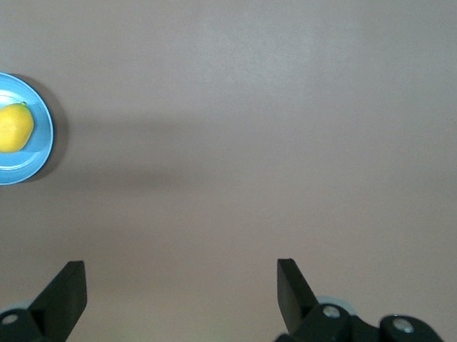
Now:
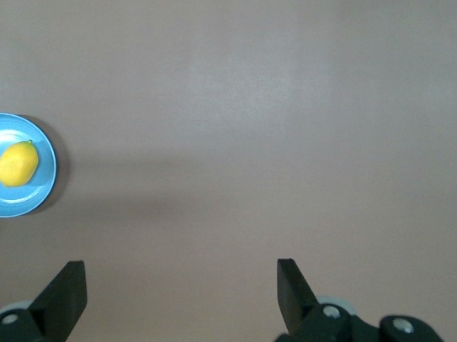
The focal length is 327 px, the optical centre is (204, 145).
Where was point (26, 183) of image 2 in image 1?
[21, 149]
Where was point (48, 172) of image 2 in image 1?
[45, 137]
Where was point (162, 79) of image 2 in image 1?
[169, 35]
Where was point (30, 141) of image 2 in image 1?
[24, 103]
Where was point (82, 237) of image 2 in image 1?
[83, 206]
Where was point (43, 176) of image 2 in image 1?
[39, 142]
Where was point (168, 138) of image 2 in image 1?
[175, 102]
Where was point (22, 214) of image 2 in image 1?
[18, 182]
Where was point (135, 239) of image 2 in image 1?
[138, 210]
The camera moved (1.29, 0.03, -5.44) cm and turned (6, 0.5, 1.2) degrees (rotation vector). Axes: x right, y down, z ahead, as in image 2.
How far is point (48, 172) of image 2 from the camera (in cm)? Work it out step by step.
In image 1: (45, 137)
Lens distortion: small
Corrected for the turn = (45, 137) rotated by (-6, -0.5, -1.2) degrees = (41, 175)
Shift in x = 41 − 48 = -7 px, too small to triangulate
Estimated depth ≈ 62.6 cm
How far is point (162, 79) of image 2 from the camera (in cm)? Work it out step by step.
In image 1: (169, 35)
Lens distortion: small
Corrected for the turn = (169, 35) rotated by (-6, -0.5, -1.2) degrees = (165, 73)
Shift in y = 73 − 79 = -6 px, too small to triangulate
Estimated depth ≈ 63.3 cm
